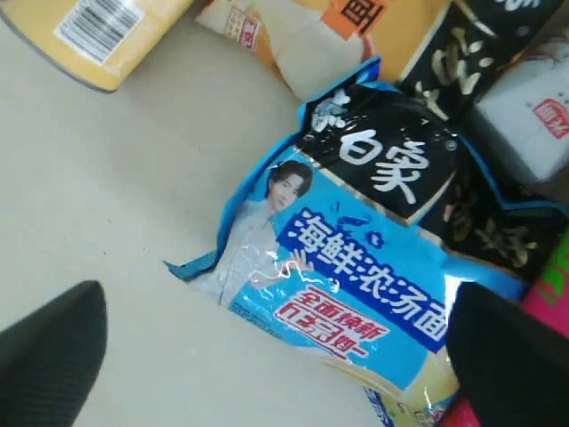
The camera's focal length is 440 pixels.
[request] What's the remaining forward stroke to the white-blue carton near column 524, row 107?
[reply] 9.2 centimetres
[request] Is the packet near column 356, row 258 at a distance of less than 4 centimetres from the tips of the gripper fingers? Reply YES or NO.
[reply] NO
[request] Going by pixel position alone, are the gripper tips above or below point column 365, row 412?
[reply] above
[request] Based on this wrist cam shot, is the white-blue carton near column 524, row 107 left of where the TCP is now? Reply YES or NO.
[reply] NO
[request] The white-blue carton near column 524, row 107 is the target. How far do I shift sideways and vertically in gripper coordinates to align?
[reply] right 10.8 centimetres, then up 4.0 centimetres
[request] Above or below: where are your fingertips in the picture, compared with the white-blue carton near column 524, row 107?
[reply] below
